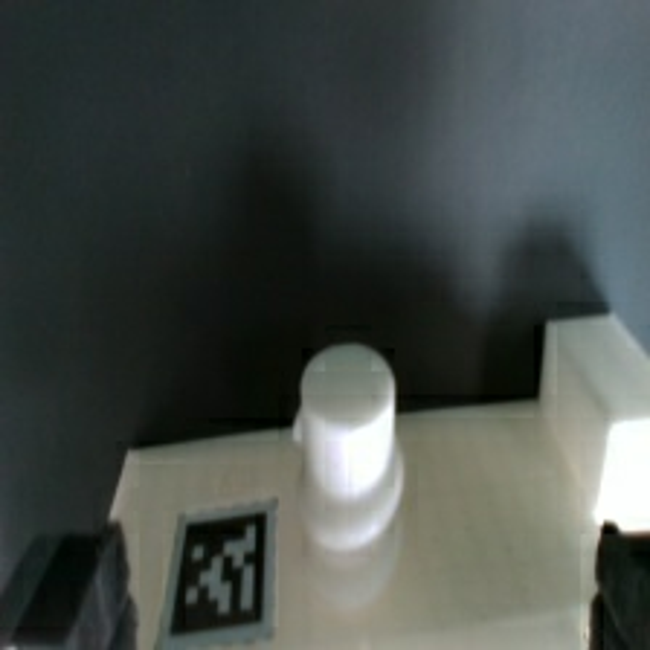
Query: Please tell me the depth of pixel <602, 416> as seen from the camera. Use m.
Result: 0.109 m from the camera.
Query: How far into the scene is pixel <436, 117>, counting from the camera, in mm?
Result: Estimated at 115 mm.
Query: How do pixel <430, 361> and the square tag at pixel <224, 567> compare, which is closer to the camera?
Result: Pretty sure it's the square tag at pixel <224, 567>.
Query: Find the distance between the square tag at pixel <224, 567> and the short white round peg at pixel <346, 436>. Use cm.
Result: Estimated: 3.7 cm.
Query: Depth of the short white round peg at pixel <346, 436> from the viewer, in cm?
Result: Looks like 8.9 cm.
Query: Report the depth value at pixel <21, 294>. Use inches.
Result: Estimated at 4.6 in.
